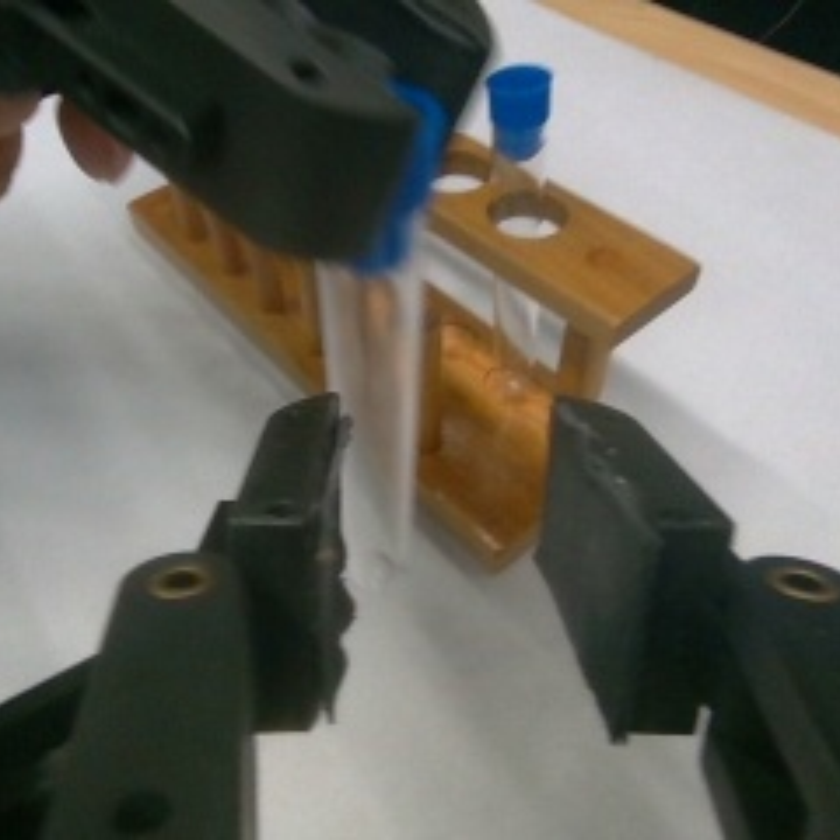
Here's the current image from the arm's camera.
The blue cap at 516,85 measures 0.014 m across.
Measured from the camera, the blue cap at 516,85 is 0.188 m away.
